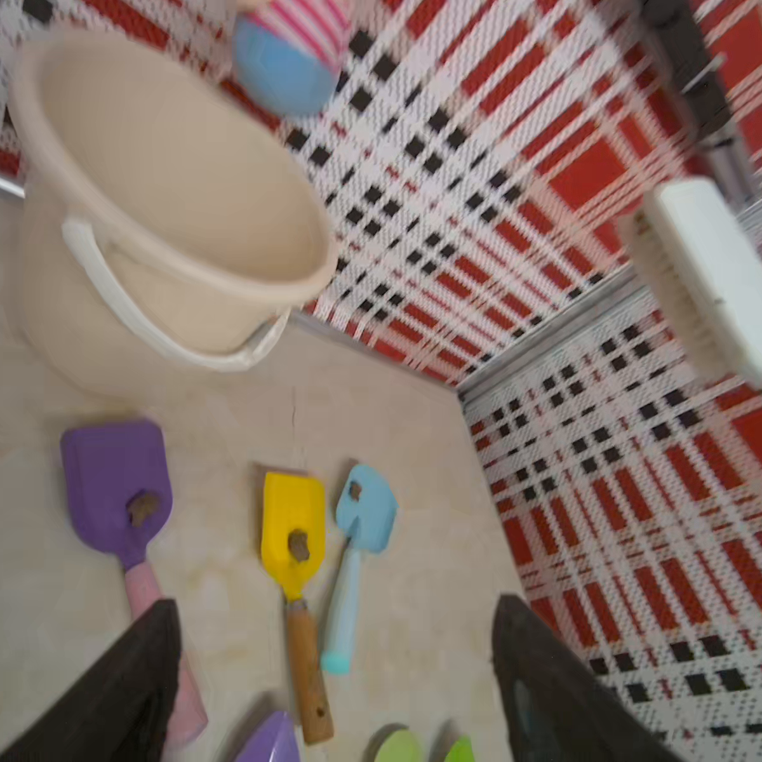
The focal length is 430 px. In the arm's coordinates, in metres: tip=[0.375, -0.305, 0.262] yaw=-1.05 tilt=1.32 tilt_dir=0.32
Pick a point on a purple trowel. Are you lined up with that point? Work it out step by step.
Purple trowel: at (115, 474)
Spot straight below the gripper: (50, 744)
Gap right in the image ≈ -0.022 m (as if seen from straight overhead; perspective puts the point's pixel right of the landing spot)
Gap up in the image ≈ 0.144 m
Image right, in the arm's axes = (cos(yaw), sin(yaw)) = (cos(-1.05), sin(-1.05)) = (0.498, -0.867)
Image up, in the arm's axes = (-sin(yaw), cos(yaw)) = (0.867, 0.498)
Move = gap right × image right + gap up × image up = -0.022 × (0.498, -0.867) + 0.144 × (0.867, 0.498) = (0.114, 0.091) m
Goal = tip + move = (0.375, -0.305) + (0.114, 0.091) = (0.489, -0.214) m
Length of the move = √(0.114² + 0.091²) = 0.146 m
Lined up (within 0.02 m)? 0.146 ≥ 0.02, so no
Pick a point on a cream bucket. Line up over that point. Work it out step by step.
Cream bucket: at (147, 165)
Spot straight below the gripper: (50, 744)
Gap right in the image ≈ -0.101 m (as if seen from straight overhead; perspective puts the point's pixel right of the landing spot)
Gap up in the image ≈ 0.337 m
Image right, in the arm's axes = (cos(yaw), sin(yaw)) = (cos(-1.05), sin(-1.05)) = (0.498, -0.867)
Image up, in the arm's axes = (-sin(yaw), cos(yaw)) = (0.867, 0.498)
Move = gap right × image right + gap up × image up = -0.101 × (0.498, -0.867) + 0.337 × (0.867, 0.498) = (0.242, 0.255) m
Goal = tip + move = (0.375, -0.305) + (0.242, 0.255) = (0.617, -0.050) m
Length of the move = √(0.242² + 0.255²) = 0.352 m
Already lined up (within 0.02 m)? 0.352 ≥ 0.02, so no
